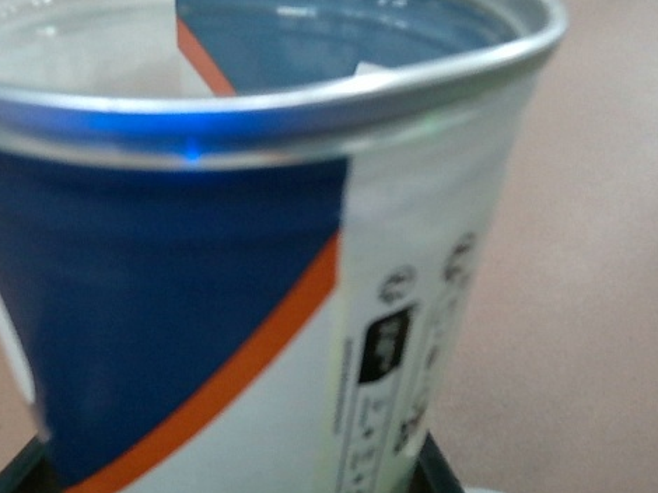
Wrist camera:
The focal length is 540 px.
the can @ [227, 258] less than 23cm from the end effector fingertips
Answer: Yep
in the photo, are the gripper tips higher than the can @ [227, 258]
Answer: Nope
